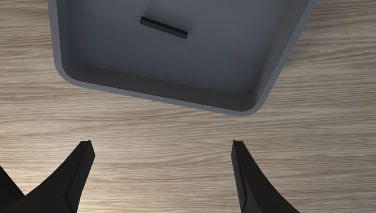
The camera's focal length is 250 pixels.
<question>For the surface at (341, 135) and the surface at (255, 31), which is farther from the camera?</question>
<answer>the surface at (341, 135)</answer>
<question>Between the tray at (170, 66) and the surface at (271, 7), which is at greater depth?</question>
<answer>the tray at (170, 66)</answer>
<question>Is the surface at (356, 141) further back in the scene than the surface at (312, 79)?</question>
<answer>yes</answer>
<question>depth of the surface at (316, 92)</question>
<answer>about 344 millimetres</answer>
